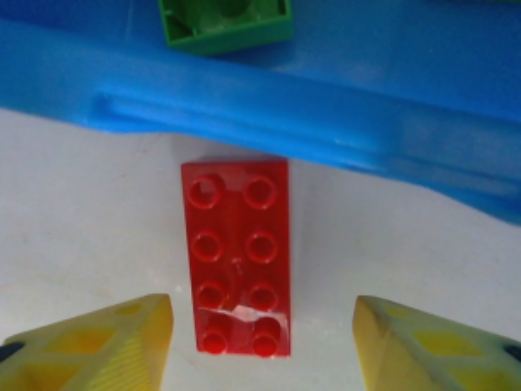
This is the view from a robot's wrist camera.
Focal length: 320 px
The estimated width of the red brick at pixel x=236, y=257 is 3.0 cm.
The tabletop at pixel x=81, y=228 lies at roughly 12.3 cm from the camera.
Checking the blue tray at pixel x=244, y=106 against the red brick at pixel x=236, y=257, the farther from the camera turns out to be the red brick.
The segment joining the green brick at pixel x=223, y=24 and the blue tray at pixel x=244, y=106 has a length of 4.8 cm.
